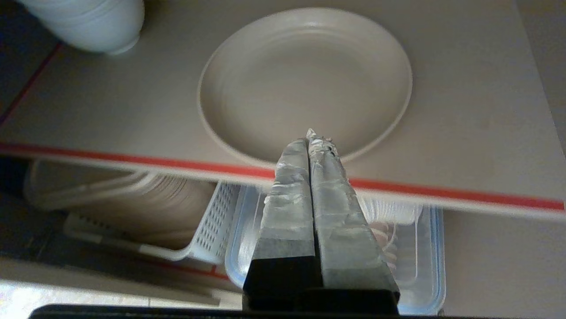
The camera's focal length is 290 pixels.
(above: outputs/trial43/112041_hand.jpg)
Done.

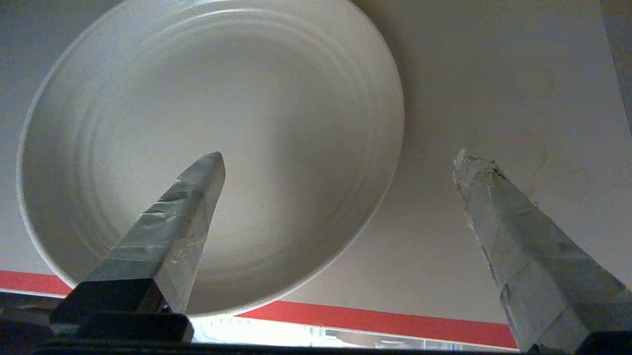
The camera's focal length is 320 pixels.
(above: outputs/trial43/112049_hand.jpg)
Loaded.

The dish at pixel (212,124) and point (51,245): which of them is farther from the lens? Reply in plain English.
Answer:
The dish at pixel (212,124) is deeper.
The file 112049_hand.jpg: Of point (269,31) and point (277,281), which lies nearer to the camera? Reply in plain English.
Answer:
Closer: point (277,281)
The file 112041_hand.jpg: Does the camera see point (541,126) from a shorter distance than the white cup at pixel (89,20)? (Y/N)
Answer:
Y
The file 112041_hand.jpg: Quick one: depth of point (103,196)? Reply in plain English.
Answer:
It's roughly 39.0 cm from the lens.
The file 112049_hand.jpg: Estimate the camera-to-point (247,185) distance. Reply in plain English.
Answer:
17.7 cm from the camera.
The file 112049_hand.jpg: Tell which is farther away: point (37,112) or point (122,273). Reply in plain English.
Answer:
That's point (37,112).
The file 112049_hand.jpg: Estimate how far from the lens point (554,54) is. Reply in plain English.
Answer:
Roughly 18.6 cm from the viewpoint.
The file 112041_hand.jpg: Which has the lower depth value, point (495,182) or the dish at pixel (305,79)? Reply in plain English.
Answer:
Point (495,182) is closest.
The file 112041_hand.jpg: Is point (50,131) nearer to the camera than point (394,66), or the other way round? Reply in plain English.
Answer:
Point (394,66) is closest.
